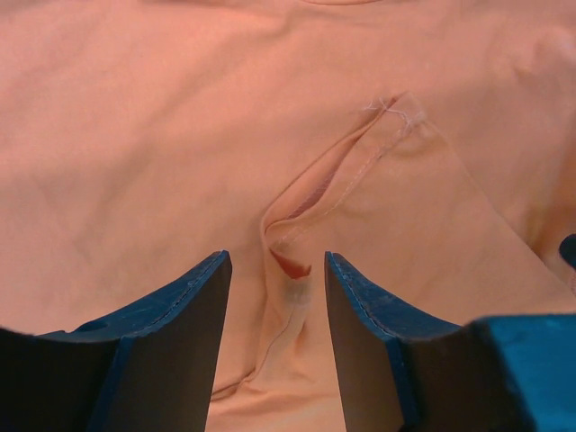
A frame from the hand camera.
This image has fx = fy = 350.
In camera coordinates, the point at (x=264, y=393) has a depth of 210 mm.
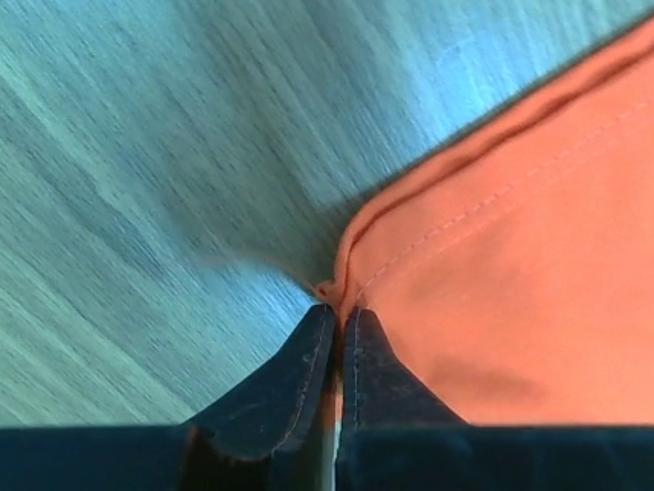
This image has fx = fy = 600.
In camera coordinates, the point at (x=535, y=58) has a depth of 127 mm.
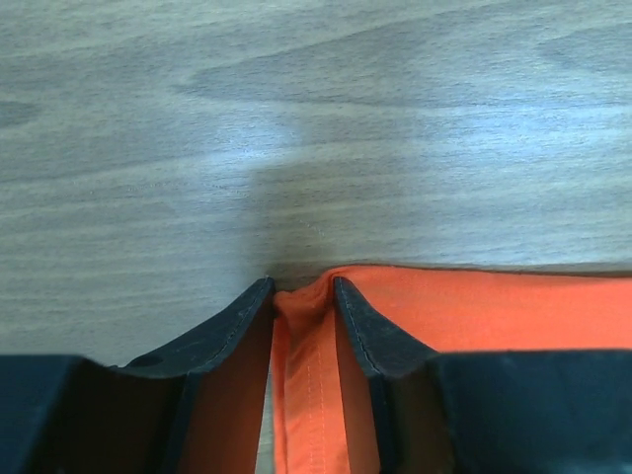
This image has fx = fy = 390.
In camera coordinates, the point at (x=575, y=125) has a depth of 135 mm.
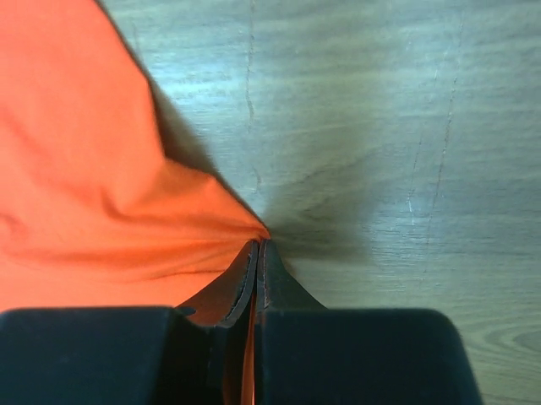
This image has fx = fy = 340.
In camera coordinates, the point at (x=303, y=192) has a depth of 146 mm.
